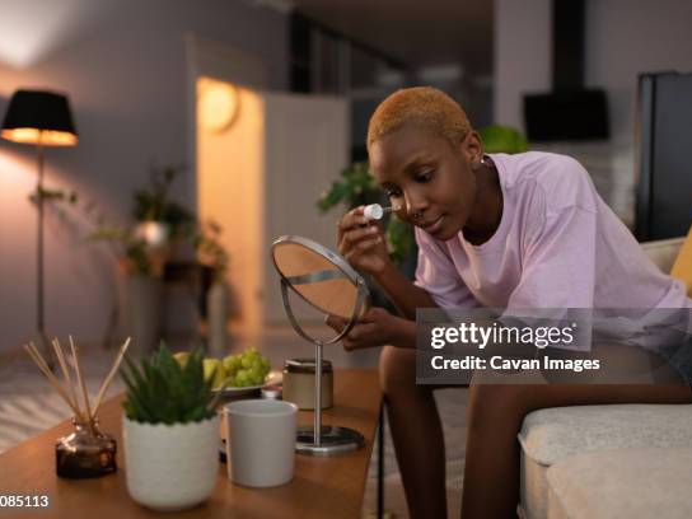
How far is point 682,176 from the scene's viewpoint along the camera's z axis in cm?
207

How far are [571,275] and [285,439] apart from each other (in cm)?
56

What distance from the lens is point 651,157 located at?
2102 mm

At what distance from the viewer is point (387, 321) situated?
1.24m

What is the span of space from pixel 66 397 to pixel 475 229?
80cm

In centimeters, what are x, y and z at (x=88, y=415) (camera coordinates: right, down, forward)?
(-35, 21, 100)

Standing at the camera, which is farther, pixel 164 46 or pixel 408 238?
pixel 164 46

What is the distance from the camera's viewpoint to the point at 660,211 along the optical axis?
209 centimetres

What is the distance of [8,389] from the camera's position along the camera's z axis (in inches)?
137

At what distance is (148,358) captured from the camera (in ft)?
2.82

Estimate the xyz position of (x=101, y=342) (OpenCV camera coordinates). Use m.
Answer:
(-1.64, 0.56, 5.01)

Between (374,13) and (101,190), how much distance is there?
3.38 metres

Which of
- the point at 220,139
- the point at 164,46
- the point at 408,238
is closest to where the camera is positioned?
the point at 408,238

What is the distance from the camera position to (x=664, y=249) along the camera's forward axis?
5.80ft

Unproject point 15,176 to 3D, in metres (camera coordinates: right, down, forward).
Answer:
(-1.93, -0.49, 4.35)

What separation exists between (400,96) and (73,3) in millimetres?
4247

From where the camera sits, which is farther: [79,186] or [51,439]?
[79,186]

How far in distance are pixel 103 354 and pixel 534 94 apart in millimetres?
3314

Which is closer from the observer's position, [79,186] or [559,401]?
[559,401]

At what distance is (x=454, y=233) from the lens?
4.30 feet

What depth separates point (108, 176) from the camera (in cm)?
505

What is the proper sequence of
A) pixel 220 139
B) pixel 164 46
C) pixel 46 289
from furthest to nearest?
pixel 220 139 → pixel 164 46 → pixel 46 289

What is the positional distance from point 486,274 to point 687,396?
407 mm
